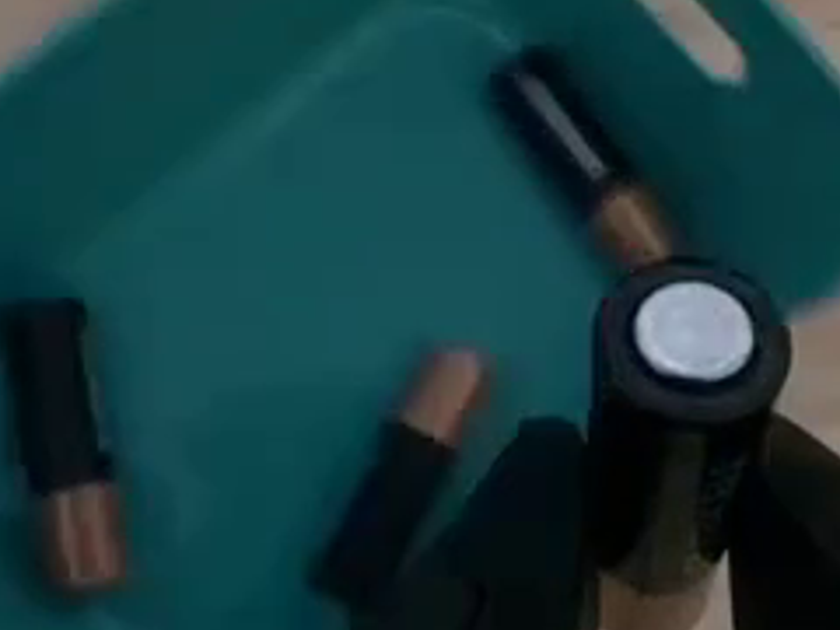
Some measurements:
Q: Let me know the length of the copper-and-black battery at pixel <43, 323>. Reply in plain English.
A: I'd say 1.9 inches.
Q: Before I do anything, I need to know how wide the copper-and-black battery at pixel <43, 323> is. Reply in plain English.
A: It measures about 0.5 inches.
Q: I'd like the distance from the camera to the dark-and-copper battery at pixel <418, 442>. Reply in plain English.
A: I'd estimate 7.8 inches.
